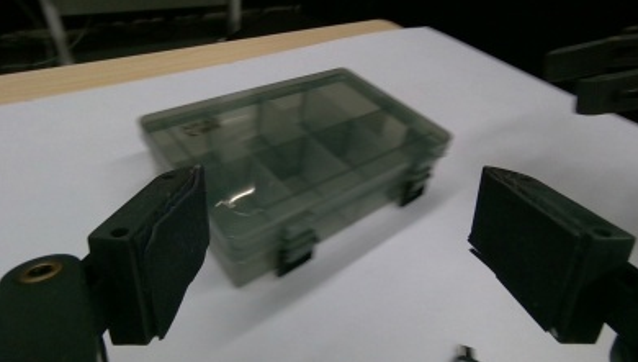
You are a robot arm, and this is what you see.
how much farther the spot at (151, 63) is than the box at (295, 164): 6.1 in
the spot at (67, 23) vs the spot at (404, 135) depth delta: 49.7 in
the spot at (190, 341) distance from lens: 7.3 in
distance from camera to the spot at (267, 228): 7.6 in
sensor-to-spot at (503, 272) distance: 3.6 in
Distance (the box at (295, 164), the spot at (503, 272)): 8.1 in
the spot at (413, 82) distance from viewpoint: 18.2 in
